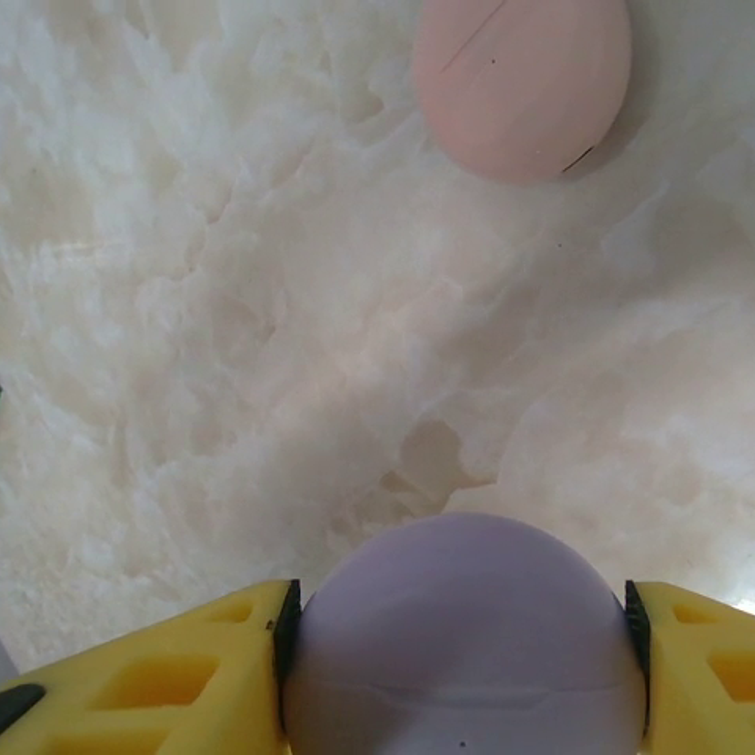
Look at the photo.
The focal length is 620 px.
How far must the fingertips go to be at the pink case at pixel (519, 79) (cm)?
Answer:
Approximately 10.4 cm
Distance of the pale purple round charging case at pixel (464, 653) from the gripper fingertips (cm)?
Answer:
Approximately 1.8 cm
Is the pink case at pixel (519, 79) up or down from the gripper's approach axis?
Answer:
Up
